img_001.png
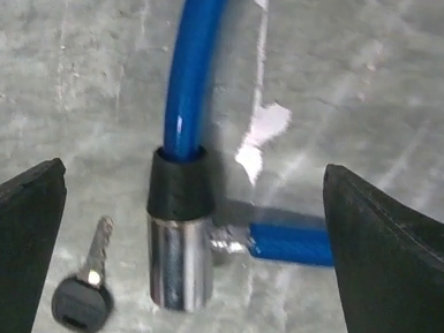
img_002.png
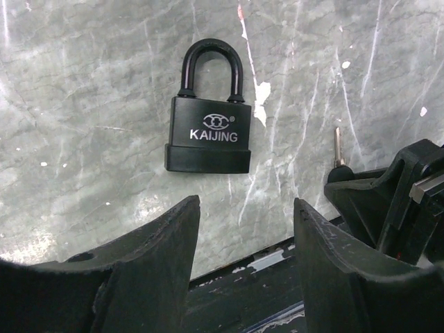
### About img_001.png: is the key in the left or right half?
Left

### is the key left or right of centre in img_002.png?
Right

